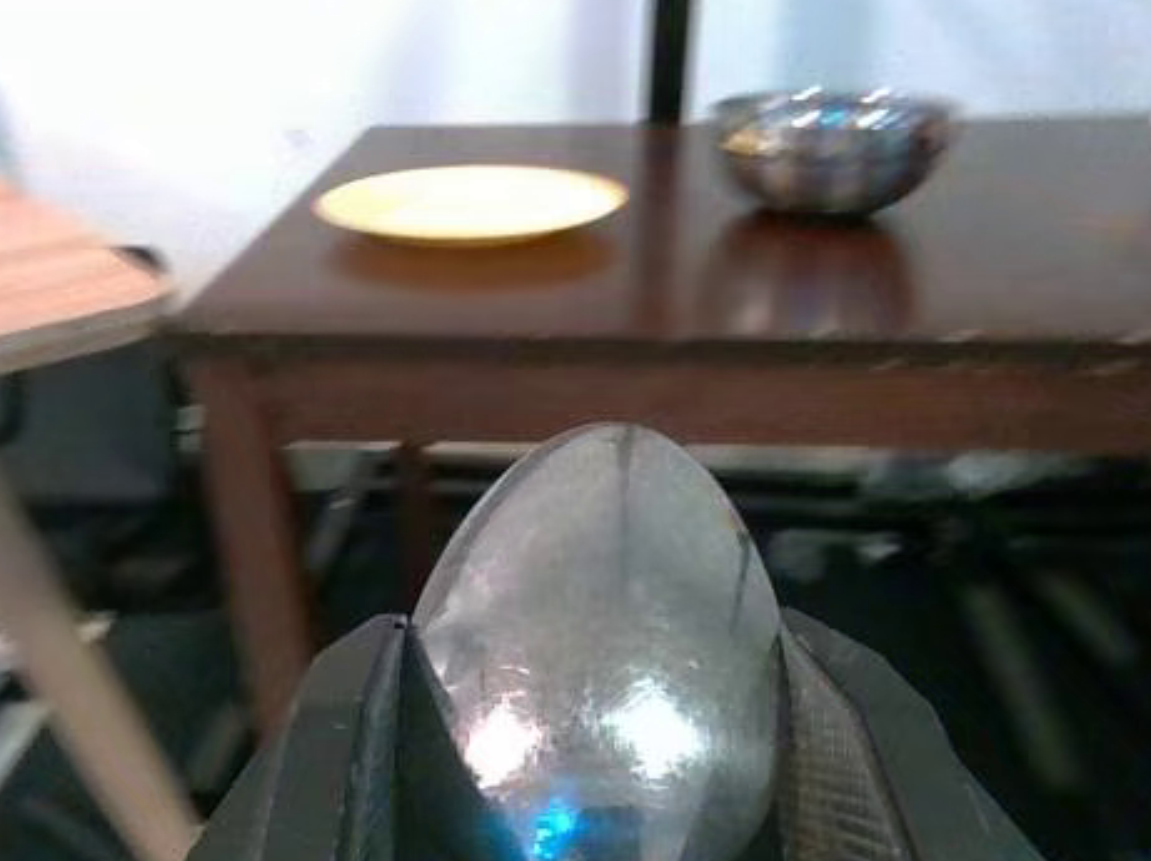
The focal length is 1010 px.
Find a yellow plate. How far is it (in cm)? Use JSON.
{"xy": [433, 205], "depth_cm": 75.5}
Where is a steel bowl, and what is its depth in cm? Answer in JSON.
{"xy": [810, 153], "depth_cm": 64.1}
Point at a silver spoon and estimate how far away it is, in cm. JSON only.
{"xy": [595, 617], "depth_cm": 9.6}
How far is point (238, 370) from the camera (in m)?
0.548
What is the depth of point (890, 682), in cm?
8.8
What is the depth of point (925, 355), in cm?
49.2
